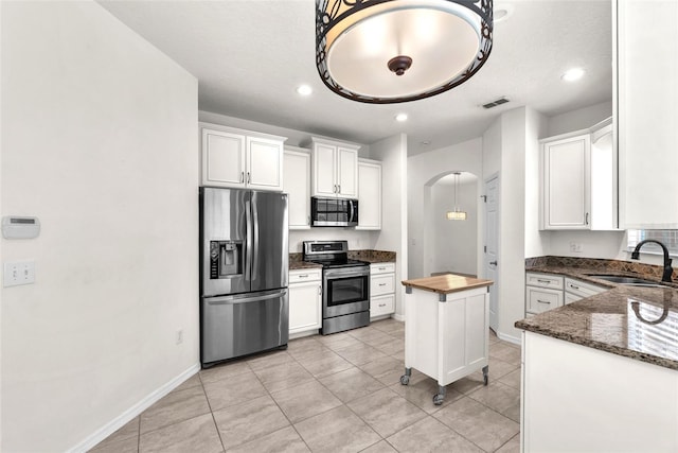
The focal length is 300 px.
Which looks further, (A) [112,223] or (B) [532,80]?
(B) [532,80]

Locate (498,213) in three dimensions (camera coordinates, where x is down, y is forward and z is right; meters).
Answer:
(-0.16, 3.77, 1.98)

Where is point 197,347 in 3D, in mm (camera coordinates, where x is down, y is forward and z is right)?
(1132, 2848, -1325)

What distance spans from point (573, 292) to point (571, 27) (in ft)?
7.66

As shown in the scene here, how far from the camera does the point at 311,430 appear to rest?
2.03 meters

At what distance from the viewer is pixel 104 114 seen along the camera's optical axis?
77.2 inches

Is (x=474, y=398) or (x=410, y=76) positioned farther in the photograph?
(x=474, y=398)

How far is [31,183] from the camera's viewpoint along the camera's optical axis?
5.18ft

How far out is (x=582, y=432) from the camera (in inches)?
44.8

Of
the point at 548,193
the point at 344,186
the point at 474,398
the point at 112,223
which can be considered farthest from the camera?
the point at 344,186

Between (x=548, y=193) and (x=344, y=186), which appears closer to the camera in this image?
(x=548, y=193)

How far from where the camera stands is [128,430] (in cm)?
203

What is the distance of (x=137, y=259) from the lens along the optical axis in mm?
2188

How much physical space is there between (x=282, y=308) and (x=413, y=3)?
304 centimetres

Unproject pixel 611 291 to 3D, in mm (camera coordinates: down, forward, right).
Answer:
(423, 1987, 1784)

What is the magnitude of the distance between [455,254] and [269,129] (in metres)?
7.42

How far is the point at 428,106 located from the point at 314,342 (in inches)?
121

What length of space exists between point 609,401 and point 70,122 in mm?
2883

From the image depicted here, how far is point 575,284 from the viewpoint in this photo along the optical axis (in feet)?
9.75

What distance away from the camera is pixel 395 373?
2811 mm

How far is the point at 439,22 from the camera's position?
1027 millimetres

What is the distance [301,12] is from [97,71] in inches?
53.0

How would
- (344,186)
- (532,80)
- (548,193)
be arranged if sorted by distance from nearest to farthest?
(532,80) → (548,193) → (344,186)
